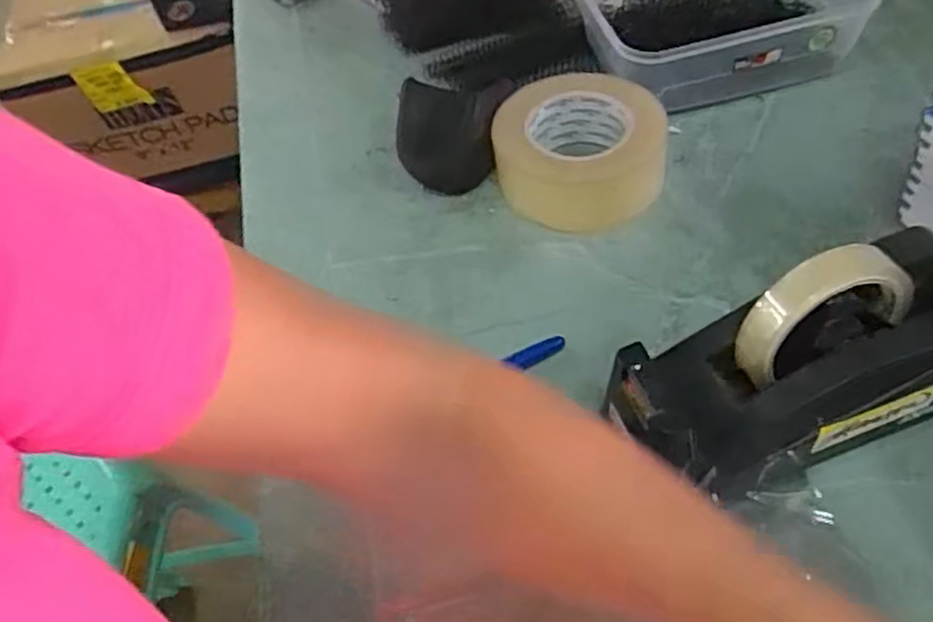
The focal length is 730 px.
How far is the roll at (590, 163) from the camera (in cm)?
57.0
